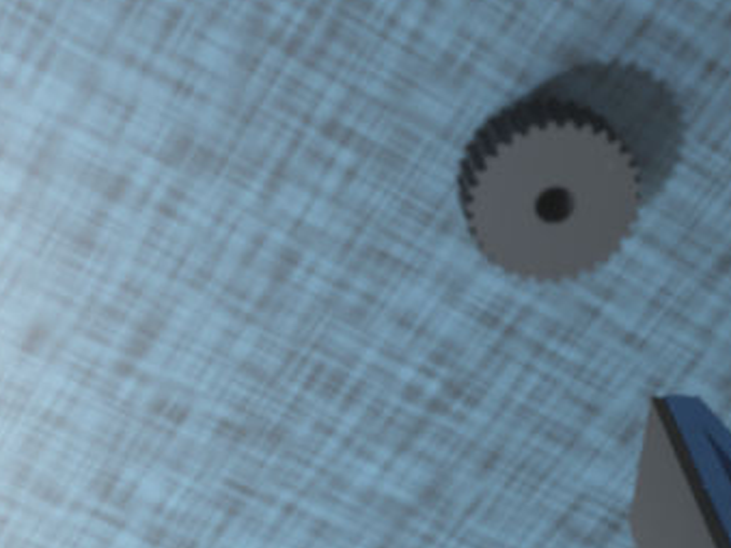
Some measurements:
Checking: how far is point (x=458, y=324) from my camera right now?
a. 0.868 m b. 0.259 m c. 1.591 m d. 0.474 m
d
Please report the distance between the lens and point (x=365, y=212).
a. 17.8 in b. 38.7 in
a
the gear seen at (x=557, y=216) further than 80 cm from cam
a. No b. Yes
a
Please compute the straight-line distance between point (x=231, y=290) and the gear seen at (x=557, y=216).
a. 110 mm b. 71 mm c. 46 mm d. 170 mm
a
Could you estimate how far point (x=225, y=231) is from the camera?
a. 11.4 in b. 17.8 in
b
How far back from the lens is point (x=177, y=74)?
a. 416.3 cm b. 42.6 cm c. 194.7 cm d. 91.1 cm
b
